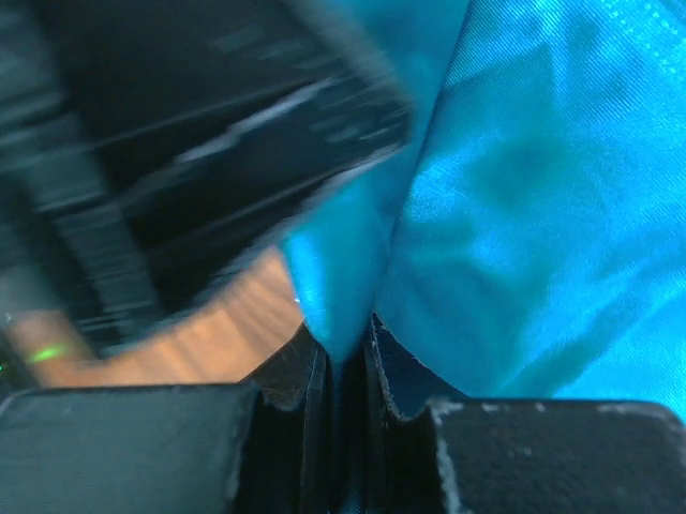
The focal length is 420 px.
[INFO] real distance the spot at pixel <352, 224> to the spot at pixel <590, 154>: 2.5 inches
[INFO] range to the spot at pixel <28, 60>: 1.9 inches
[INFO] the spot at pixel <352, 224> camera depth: 4.7 inches
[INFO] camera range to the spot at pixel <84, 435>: 1.3 inches
